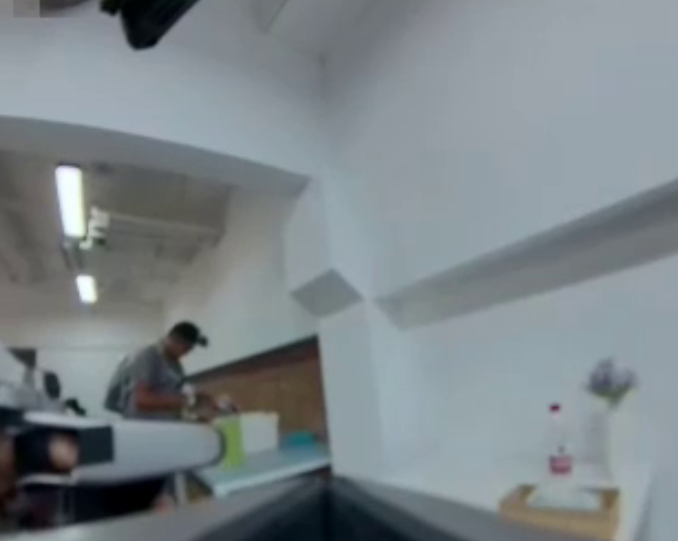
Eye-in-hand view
Which of the two, the holder @ [564, 522] or point [226, 365], is further from the camera?

Looks like point [226, 365].

Say how much deeper point [294, 473] sits than point [502, 467]. Measure in m. Roughly is fine.

0.5 meters farther.

How far does point [104, 290] lie from the point of view of this shot in m? Roughly is fine.

5.0 meters from the camera.

distance camera point [47, 294]
Measure in m. Roughly is fine.

Point [47, 294] sits about 4.9 meters away.

Point [486, 82] is how far from the camera in m? Roughly is fine.

1.1 meters or so.

Work out how far point [440, 292] is from the camera's viewpoint. Measure in m. Roughly is fine.

About 1.4 meters from the camera.

